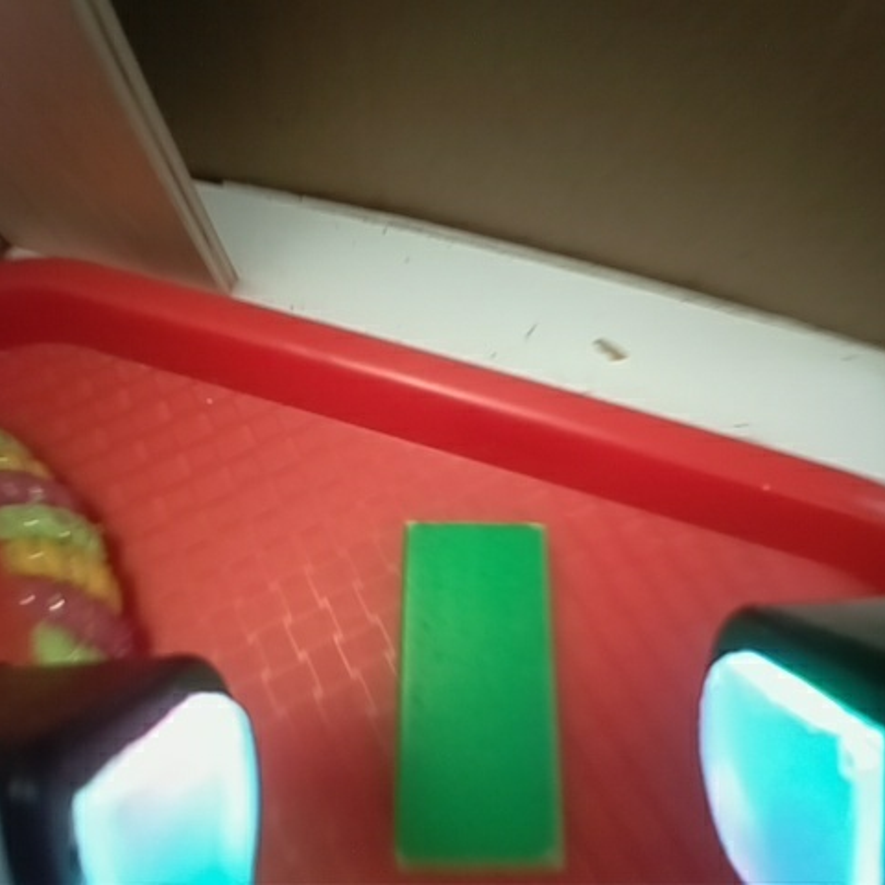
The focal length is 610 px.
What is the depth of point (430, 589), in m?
0.13
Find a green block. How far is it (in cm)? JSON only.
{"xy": [476, 694], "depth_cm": 12.1}
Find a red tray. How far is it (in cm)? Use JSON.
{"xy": [292, 388], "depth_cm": 15.9}
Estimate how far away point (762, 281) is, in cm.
17.2
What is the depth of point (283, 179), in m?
0.19
